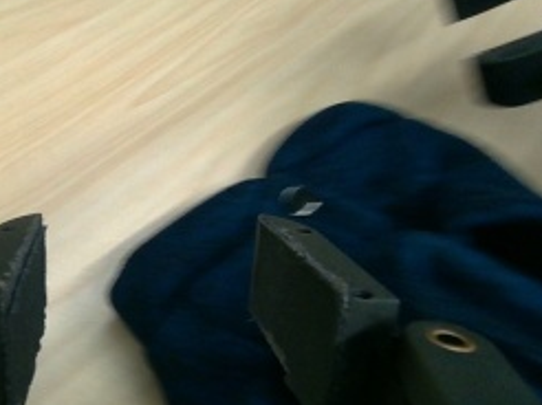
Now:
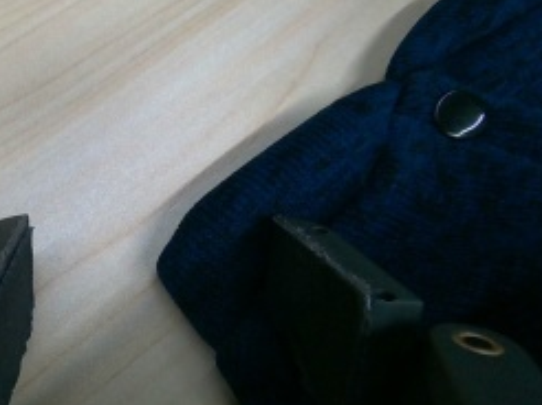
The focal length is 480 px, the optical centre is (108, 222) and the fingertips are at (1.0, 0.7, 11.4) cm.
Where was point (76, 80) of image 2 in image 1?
[52, 188]
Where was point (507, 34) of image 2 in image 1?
[333, 151]
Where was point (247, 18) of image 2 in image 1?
[169, 143]
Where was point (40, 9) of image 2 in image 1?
[30, 142]
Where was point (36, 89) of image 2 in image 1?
[26, 194]
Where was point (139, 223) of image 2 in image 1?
[89, 279]
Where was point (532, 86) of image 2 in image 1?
[346, 185]
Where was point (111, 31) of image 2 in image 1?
[76, 155]
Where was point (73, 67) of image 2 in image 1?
[51, 179]
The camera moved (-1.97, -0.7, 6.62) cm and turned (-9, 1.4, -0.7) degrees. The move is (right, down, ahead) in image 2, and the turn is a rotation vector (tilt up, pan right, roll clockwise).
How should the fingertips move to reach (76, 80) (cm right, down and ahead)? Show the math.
Same point in image 1: (52, 188)
Lens distortion: small
With the camera's turn undone = (52, 188) rotated by (9, -1.4, 0.7) degrees = (39, 110)
Parallax in x = 39 - 76 = -37 px
Pixels from centre = 39 - 108 = -69 px
Depth = (focal length * move right - pixels from centre * move ahead) / parallax = (480 * (-1.97) - (-69) * 6.62) / (-37) = (-945.6 - (-456.78)) / (-37) = -488.82 / (-37) = 13.2 cm
Right of the camera = (x - centre x) * depth / focal length = (76 - 108) * 13.2 / 480 = -0.9 cm
Down from the camera = (y - centre y) * depth / focal length = (80 - 222) * 13.2 / 480 = -3.9 cm
Offset = (right, down, depth) - fingertips = (-0.9, -3.9, 13.2) - (1.0, 0.7, 11.4) = (-1.9, -4.6, 1.8) cm
Would the fingertips close on that exact spot? no
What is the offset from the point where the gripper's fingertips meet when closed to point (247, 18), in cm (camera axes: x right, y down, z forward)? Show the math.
Same point in image 1: (169, 143)
Lens distortion: small
With the camera's turn undone = (169, 143) rotated by (9, -1.4, 0.7) degrees = (161, 64)
Parallax in x = 161 - 247 = -86 px
Pixels from centre = 161 - 108 = 53 px
Depth = (focal length * move right - pixels from centre * move ahead) / parallax = (480 * (-1.97) - 53 * 6.62) / (-86) = (-945.6 - 350.86) / (-86) = -1296.46 / (-86) = 15.1 cm
Right of the camera = (x - centre x) * depth / focal length = (247 - 108) * 15.1 / 480 = 4.4 cm
Down from the camera = (y - centre y) * depth / focal length = (18 - 222) * 15.1 / 480 = -6.4 cm
Offset = (right, down, depth) - fingertips = (4.4, -6.4, 15.1) - (1.0, 0.7, 11.4) = (3.4, -7.1, 3.7) cm
Would the fingertips close on that exact spot? no
